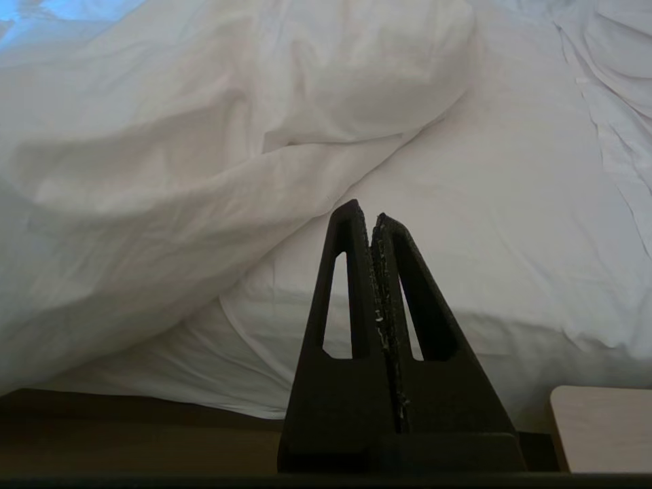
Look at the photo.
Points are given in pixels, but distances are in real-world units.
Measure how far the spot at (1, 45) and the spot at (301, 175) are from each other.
26.6 in

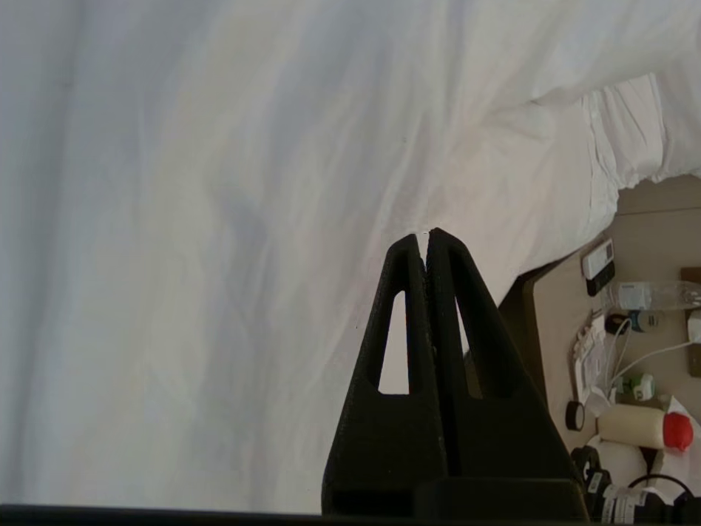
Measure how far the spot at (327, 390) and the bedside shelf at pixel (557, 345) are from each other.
28.9 in

